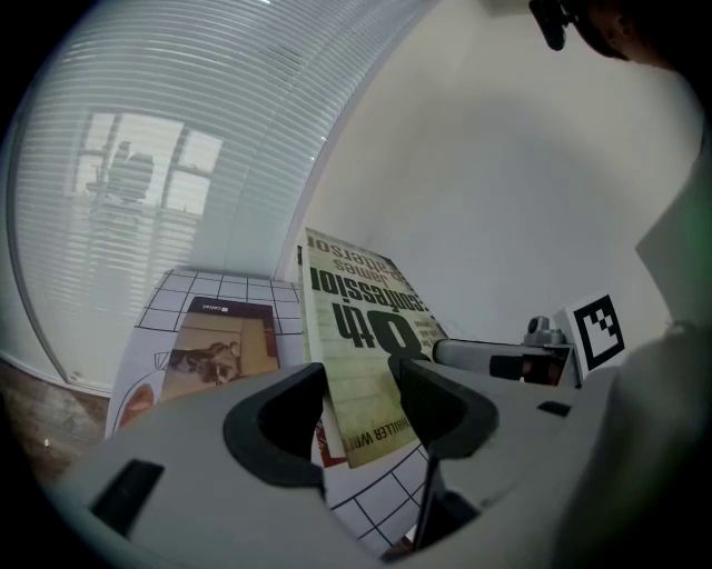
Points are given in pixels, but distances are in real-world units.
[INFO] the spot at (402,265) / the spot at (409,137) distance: 455 mm
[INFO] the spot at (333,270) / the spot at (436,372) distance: 103 mm
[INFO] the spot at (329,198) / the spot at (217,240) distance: 332 mm
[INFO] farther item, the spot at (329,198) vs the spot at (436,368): The spot at (329,198)
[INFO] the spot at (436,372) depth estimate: 68 mm
